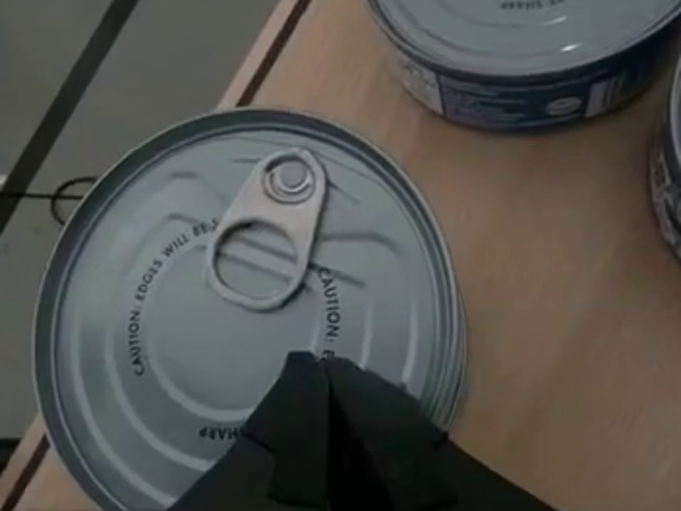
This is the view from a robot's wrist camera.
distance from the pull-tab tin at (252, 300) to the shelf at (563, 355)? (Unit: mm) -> ~84 millimeters
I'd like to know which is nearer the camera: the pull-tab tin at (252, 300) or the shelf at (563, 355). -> Closer: the pull-tab tin
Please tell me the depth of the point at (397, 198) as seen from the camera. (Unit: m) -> It's roughly 0.126 meters from the lens.
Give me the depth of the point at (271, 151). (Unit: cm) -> 12.8 centimeters, roughly.
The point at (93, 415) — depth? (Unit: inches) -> The point at (93, 415) sits about 4.7 inches away.
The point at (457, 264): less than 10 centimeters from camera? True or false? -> False.
